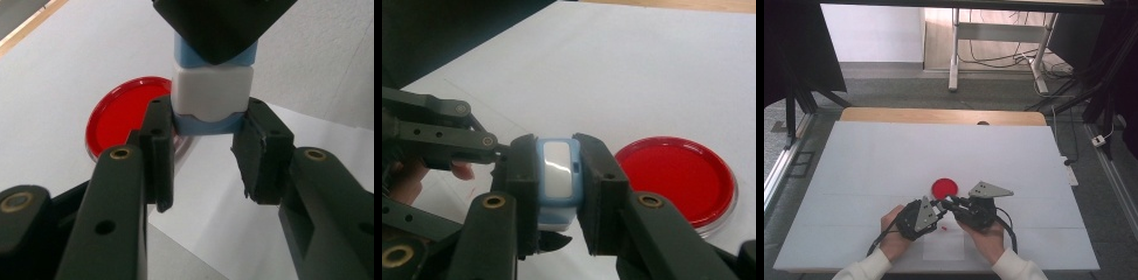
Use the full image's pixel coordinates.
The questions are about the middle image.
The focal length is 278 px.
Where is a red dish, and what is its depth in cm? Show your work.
Pixel: (673, 177)
Endpoints: (634, 143), (731, 209)
Span in pixels = sqrt((731 - 634)^2 + (209 - 143)^2) = 117 px
Physical span ≈ 7.4 cm
Depth = focal length * physical span / span in pixels = 278 * 7.4 / 117 = 17.6 cm
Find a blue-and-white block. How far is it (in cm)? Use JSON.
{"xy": [557, 170], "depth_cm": 8.8}
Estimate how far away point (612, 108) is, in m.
0.270
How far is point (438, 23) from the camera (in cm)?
97.2
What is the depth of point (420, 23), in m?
0.950
